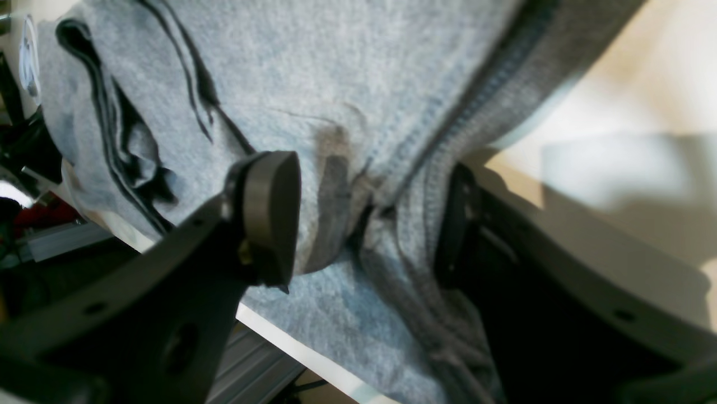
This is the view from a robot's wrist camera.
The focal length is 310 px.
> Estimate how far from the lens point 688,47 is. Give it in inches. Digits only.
2.3
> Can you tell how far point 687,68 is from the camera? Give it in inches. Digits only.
2.3
